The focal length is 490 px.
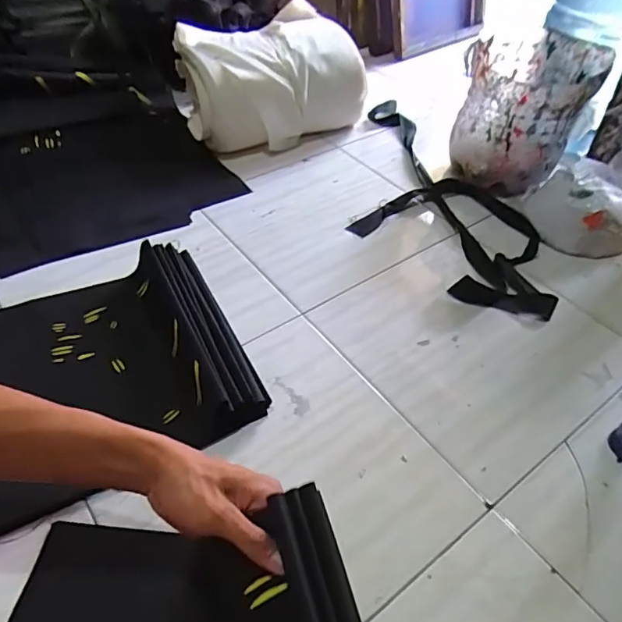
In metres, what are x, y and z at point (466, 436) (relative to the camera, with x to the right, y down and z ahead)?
(0.210, 0.169, 0.665)

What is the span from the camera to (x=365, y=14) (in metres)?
1.328

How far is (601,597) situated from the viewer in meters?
0.528

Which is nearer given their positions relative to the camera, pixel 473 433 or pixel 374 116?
pixel 473 433

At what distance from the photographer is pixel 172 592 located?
1.620 feet

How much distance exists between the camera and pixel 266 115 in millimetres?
1032

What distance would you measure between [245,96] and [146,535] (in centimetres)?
81.9

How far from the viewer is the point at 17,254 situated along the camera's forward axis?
91.5 cm

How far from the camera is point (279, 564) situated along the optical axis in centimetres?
34.9

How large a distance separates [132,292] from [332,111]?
2.050ft

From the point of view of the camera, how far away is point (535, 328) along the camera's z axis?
78.7 centimetres

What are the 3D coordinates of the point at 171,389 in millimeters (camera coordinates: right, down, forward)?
(-198, 111, 696)

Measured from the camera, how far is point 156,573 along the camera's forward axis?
0.508 metres

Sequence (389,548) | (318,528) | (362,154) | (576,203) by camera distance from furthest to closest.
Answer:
(362,154) > (576,203) > (389,548) > (318,528)

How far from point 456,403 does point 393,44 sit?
1.068 m

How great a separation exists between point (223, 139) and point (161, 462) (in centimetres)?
85.8

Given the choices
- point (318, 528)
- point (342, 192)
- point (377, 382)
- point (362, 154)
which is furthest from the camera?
point (362, 154)

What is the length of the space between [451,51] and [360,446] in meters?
1.330

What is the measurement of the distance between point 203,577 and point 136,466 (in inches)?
7.44

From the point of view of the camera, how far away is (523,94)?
0.839 meters

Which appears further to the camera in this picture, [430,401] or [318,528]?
[430,401]

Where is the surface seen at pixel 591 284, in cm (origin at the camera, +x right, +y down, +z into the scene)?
(48.1, -4.6, 84.5)
